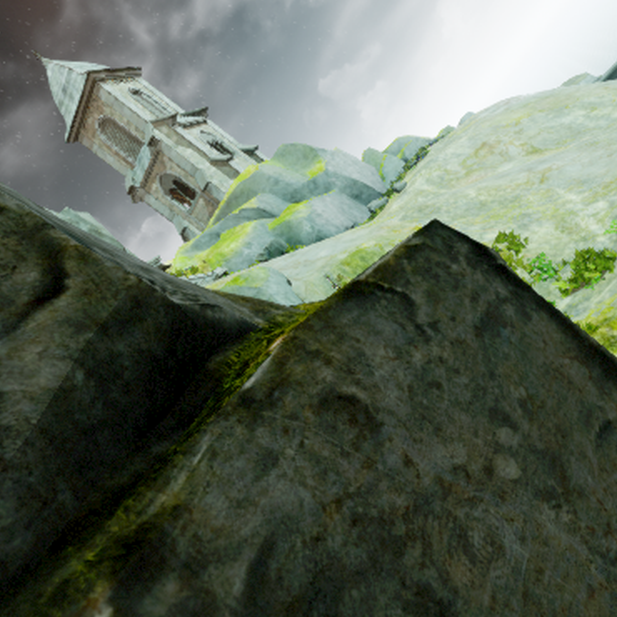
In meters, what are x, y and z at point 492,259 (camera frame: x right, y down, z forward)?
(0.61, -0.16, 1.71)

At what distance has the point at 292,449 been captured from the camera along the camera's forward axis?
1.04m

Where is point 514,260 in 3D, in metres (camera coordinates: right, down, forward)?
(5.11, -1.17, 12.88)

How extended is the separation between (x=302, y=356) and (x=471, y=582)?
1.88 ft

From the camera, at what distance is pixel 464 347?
4.59 ft

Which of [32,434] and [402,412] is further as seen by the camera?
[402,412]

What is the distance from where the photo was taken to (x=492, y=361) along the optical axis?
1.43 m

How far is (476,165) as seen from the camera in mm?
21501

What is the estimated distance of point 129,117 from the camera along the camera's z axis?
127ft

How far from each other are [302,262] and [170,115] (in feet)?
80.5

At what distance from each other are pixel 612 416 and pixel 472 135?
80.3ft

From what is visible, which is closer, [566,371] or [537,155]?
[566,371]

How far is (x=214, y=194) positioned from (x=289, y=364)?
37.6 metres

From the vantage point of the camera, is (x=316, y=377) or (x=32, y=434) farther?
(x=316, y=377)

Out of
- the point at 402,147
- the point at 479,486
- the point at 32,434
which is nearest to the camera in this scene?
the point at 32,434

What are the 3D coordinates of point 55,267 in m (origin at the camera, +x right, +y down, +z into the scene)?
(-0.51, -0.08, 1.12)

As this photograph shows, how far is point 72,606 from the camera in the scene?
0.74m

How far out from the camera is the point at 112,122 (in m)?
39.4

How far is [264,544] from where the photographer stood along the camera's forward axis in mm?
899

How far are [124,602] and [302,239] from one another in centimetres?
2559

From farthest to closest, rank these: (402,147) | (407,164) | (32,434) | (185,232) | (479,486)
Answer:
(185,232), (402,147), (407,164), (479,486), (32,434)

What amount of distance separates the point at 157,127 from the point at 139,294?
40243 millimetres

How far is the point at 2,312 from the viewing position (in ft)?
3.30
